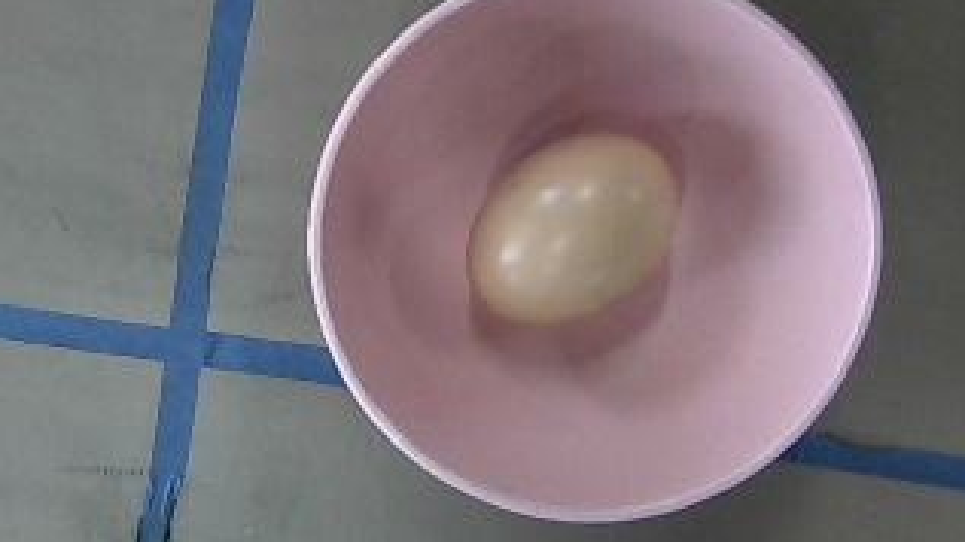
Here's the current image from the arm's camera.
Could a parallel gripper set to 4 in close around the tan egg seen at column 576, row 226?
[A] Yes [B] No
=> [A]
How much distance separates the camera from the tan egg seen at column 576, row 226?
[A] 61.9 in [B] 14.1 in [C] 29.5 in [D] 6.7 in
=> [B]
